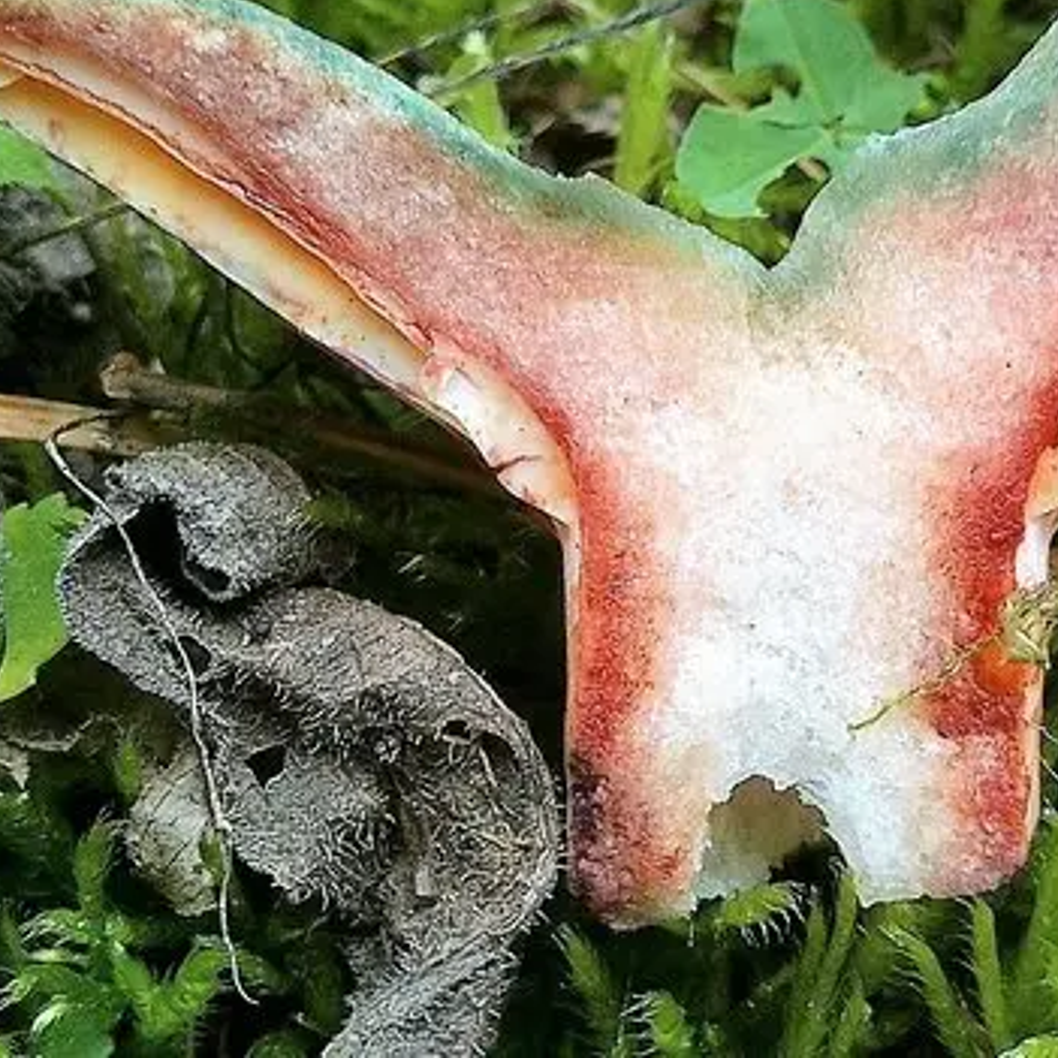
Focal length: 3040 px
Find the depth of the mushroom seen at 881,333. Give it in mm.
115 mm
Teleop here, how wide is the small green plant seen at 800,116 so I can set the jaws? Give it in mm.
11 mm
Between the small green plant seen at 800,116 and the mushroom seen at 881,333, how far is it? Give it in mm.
31 mm
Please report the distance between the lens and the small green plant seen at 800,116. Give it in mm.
143 mm
